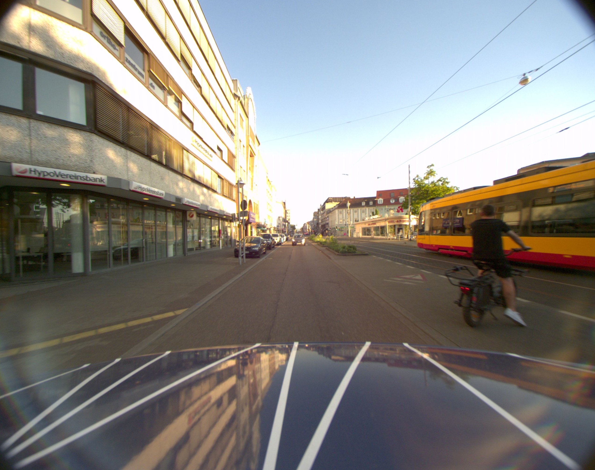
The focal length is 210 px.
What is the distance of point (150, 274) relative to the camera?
332 inches

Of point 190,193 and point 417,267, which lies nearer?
point 417,267

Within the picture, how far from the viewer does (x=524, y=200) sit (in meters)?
7.44

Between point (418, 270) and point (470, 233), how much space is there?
16.8 feet

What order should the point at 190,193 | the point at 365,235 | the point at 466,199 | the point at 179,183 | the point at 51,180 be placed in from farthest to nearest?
the point at 365,235, the point at 190,193, the point at 179,183, the point at 466,199, the point at 51,180

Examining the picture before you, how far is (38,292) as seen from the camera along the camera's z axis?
19.7ft

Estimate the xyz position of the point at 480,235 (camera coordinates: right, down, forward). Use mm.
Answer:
(2830, 3, 3316)

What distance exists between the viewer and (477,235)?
3.35m

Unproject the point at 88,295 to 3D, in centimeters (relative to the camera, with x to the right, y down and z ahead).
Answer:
(-576, 166, 582)

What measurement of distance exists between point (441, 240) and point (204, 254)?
619 inches

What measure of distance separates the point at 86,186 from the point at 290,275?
7170mm

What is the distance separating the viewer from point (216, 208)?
58.8 feet

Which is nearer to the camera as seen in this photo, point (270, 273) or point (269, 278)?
point (269, 278)

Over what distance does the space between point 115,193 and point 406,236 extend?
37.4m

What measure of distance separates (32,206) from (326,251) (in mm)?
16595

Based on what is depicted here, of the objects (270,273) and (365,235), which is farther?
(365,235)

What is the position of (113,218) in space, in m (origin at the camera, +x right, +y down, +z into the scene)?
(-11.95, -1.09, 13.74)

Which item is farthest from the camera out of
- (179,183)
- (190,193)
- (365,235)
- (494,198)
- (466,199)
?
(365,235)

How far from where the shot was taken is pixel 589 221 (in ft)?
22.5

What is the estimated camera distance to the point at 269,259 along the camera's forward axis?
14.1 meters

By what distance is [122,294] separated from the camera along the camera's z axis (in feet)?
19.3

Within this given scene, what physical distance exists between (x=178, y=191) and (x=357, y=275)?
10.8 m

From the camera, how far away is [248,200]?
97.2 feet
